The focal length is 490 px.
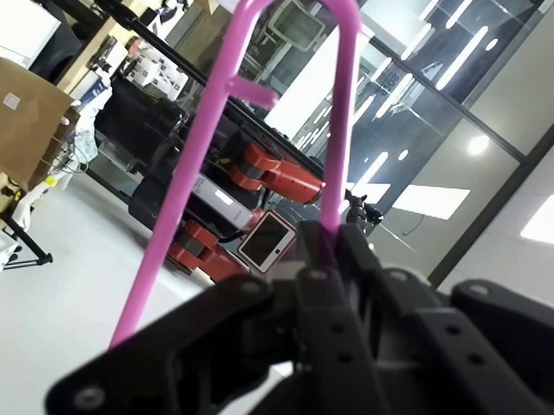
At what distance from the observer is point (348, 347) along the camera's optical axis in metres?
0.09

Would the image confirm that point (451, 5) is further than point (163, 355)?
Yes

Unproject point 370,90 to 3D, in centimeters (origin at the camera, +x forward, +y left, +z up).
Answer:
(436.0, -81.3, 103.0)

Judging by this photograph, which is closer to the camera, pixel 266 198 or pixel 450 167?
pixel 266 198

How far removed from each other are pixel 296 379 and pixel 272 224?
226.2 centimetres

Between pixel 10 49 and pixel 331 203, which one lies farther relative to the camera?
pixel 10 49

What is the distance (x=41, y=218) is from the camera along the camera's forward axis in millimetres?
2078

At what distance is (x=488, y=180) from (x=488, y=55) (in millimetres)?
1046

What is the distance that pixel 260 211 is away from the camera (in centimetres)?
238.0

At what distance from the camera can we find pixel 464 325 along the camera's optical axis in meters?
0.10

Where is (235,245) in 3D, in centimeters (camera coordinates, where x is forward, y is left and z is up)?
(241.8, 20.7, -18.7)

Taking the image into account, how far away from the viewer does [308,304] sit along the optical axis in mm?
111

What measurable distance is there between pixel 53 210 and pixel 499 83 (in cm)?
305.0

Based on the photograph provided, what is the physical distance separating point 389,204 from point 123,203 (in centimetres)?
255.2

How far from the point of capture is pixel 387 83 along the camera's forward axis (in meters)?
4.32

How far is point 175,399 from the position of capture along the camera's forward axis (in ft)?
0.28

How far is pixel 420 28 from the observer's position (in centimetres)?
421.3
